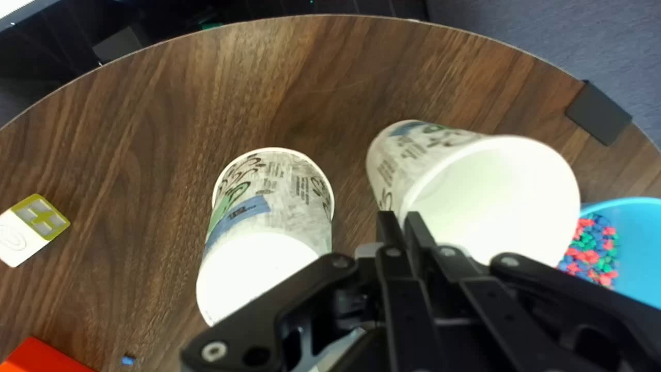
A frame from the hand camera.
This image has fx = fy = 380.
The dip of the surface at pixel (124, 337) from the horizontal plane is 0°.
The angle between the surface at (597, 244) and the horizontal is 6°.
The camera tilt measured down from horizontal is 70°.
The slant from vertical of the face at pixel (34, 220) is 3°.
